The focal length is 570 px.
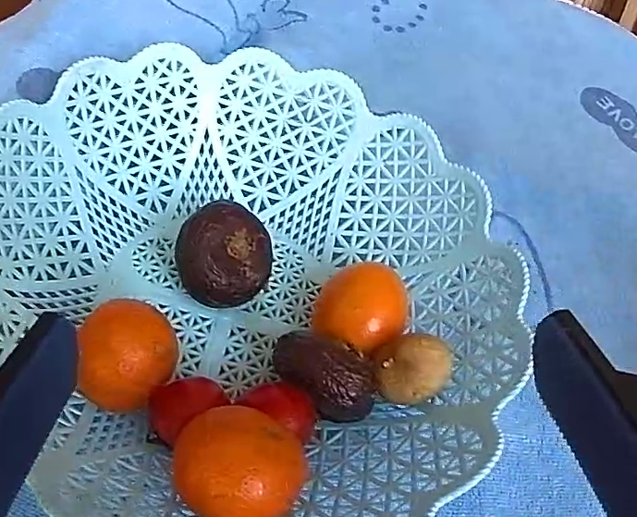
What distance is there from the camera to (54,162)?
0.212m

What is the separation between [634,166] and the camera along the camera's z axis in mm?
364

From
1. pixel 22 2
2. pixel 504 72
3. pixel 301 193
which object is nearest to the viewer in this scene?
pixel 301 193

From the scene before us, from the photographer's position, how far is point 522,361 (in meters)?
0.187

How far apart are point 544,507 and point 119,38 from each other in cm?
29.3

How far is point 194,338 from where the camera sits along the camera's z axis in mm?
217

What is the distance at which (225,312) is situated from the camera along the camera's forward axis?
0.228m

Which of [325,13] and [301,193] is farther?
[325,13]

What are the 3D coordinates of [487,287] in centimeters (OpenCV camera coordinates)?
(6.7, 1.3, 21.9)

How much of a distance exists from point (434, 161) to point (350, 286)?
0.240ft

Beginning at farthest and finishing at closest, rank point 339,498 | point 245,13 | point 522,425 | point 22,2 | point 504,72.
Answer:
point 22,2
point 504,72
point 245,13
point 522,425
point 339,498

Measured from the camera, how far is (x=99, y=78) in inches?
8.62

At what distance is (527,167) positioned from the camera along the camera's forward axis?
0.337 metres

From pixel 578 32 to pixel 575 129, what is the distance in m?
0.155

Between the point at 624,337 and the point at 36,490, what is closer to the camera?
the point at 36,490

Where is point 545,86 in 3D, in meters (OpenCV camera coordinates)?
(0.183, -0.131, 0.413)

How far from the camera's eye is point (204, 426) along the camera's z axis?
0.156 meters

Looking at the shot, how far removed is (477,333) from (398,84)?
218 mm

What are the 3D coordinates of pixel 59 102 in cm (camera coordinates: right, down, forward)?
(-10.6, -6.1, 20.8)

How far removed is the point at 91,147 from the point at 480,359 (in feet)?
0.584

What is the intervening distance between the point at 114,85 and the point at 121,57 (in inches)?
1.79

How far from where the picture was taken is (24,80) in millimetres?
220

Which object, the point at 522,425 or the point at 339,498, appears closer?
the point at 339,498
